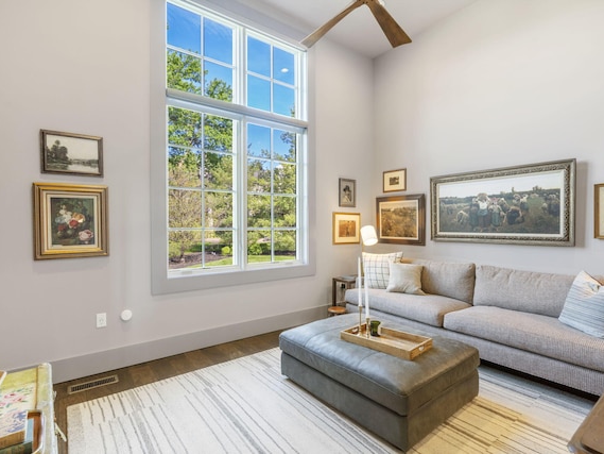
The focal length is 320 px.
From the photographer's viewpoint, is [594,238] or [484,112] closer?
[594,238]

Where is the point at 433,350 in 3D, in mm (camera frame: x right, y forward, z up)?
(899, 2191, -843)

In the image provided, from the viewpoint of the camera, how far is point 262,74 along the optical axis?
3919 mm

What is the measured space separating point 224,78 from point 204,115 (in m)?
0.53

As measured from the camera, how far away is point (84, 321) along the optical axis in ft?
8.85

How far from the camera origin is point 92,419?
82.1 inches

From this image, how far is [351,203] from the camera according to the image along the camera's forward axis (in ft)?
15.6

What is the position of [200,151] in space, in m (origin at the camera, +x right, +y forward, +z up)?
(-1.13, 3.46, 0.83)

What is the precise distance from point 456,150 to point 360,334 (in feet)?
9.33

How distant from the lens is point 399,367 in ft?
6.35

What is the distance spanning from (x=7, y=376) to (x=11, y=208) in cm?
142

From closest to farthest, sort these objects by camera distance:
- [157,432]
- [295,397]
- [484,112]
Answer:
1. [157,432]
2. [295,397]
3. [484,112]

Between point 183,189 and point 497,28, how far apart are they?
3.97m

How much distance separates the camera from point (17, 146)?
2420 millimetres

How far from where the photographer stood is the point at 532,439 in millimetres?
1943

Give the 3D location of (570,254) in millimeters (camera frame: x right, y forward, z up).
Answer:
(2641, 3184, -271)

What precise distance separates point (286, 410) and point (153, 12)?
3695mm

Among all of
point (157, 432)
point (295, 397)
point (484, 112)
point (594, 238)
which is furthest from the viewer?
point (484, 112)

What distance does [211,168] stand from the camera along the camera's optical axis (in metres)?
3.54

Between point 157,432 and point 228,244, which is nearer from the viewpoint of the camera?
point 157,432

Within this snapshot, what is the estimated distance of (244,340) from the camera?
3580 millimetres

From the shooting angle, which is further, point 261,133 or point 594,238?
point 261,133

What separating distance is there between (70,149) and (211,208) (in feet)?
4.57
